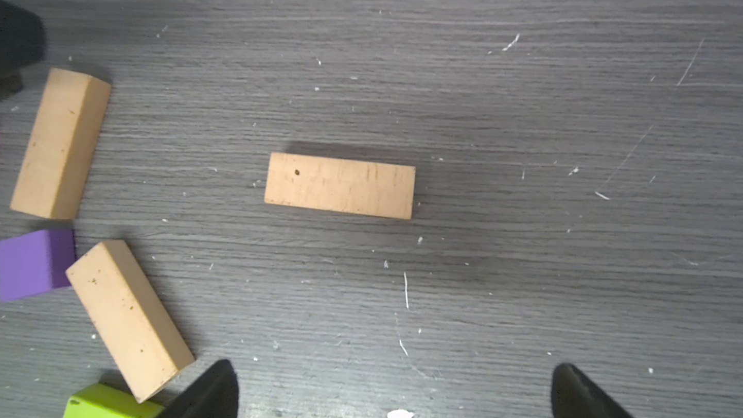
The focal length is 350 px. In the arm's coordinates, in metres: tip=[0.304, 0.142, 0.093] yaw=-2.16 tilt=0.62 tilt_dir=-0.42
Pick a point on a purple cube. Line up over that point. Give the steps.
Purple cube: at (37, 255)
Going straight down, the gripper lands at: (413, 312)
Gap right in the image ≈ -0.195 m
Gap up in the image ≈ 0.029 m
Image right, in the arm's axes = (cos(yaw), sin(yaw)) = (cos(-2.16), sin(-2.16)) = (-0.556, -0.831)
Image up, in the arm's axes = (-sin(yaw), cos(yaw)) = (0.831, -0.556)
Move = gap right × image right + gap up × image up = -0.195 × (-0.556, -0.831) + 0.029 × (0.831, -0.556) = (0.133, 0.146) m
New position = tip + move = (0.304, 0.142) + (0.133, 0.146) = (0.437, 0.288) m
Length of the move = √(0.133² + 0.146²) = 0.197 m
Already lined up (within 0.02 m)? 0.197 ≥ 0.02, so no
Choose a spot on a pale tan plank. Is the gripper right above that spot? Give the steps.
Pale tan plank: at (54, 172)
Going straight down, the gripper lands at: (413, 312)
Gap right in the image ≈ -0.190 m
Gap up in the image ≈ 0.069 m
Image right, in the arm's axes = (cos(yaw), sin(yaw)) = (cos(-2.16), sin(-2.16)) = (-0.556, -0.831)
Image up, in the arm's axes = (-sin(yaw), cos(yaw)) = (0.831, -0.556)
Move = gap right × image right + gap up × image up = -0.190 × (-0.556, -0.831) + 0.069 × (0.831, -0.556) = (0.163, 0.120) m
New position = tip + move = (0.304, 0.142) + (0.163, 0.120) = (0.467, 0.262) m
Length of the move = √(0.163² + 0.120²) = 0.202 m
Lined up (within 0.02 m)? 0.202 ≥ 0.02, so no
